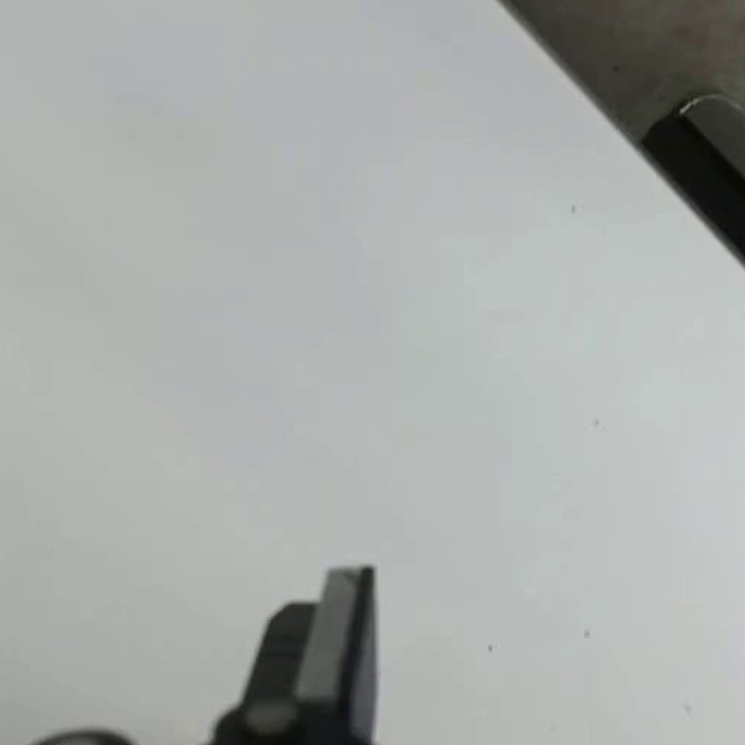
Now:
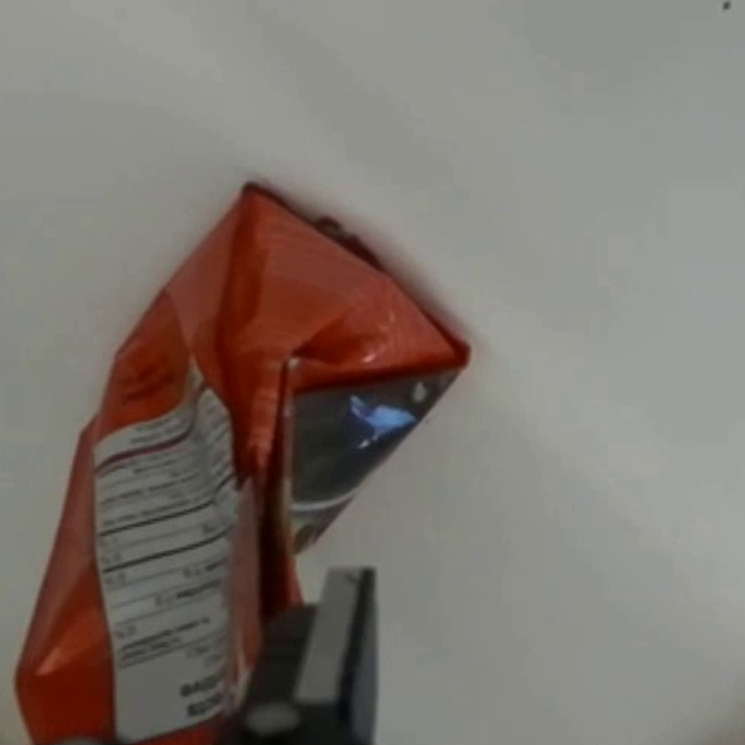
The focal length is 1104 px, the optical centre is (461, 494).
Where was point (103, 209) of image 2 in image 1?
out of view
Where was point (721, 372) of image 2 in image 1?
out of view
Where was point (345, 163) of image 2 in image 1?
hidden
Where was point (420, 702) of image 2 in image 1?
out of view
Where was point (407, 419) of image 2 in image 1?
out of view
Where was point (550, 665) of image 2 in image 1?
out of view
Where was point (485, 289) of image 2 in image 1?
out of view
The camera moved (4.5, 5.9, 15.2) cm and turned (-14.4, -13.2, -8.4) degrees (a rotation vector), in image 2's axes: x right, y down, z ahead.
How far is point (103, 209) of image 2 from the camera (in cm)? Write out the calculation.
Same point in image 1: out of view, so can't triangulate
Depth ≈ 27.8 cm
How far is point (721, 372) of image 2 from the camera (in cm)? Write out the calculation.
Same point in image 1: out of view, so can't triangulate
Depth ≈ 27.5 cm
